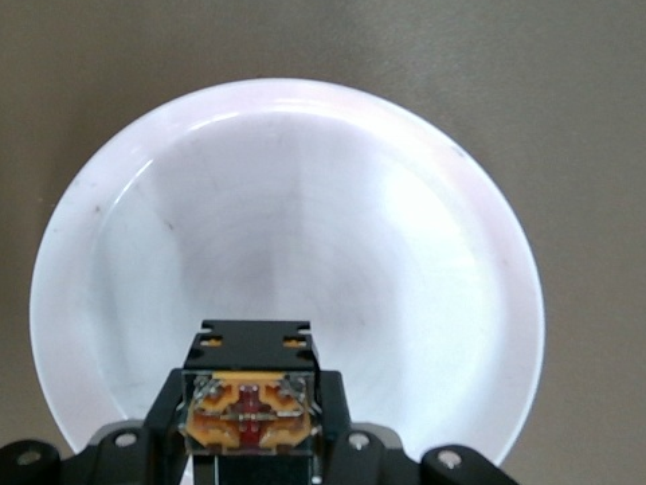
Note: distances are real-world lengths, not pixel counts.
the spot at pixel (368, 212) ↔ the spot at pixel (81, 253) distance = 4.2in
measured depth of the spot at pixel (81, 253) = 7.3in
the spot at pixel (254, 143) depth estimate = 7.2in
